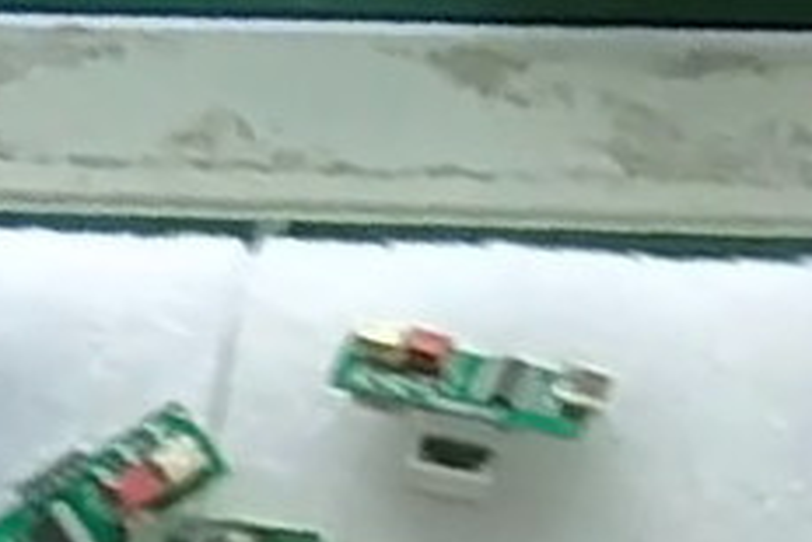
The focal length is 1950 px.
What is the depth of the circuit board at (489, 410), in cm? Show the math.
Endpoints: (332, 361), (593, 424)
True size ≈ 4.0 cm
Size in pixels = √((593 - 332)² + (424 - 361)²) = 268 px
Depth = focal length · true size / size in pixels = 1950 · 4.0 / 268 = 29.1 cm
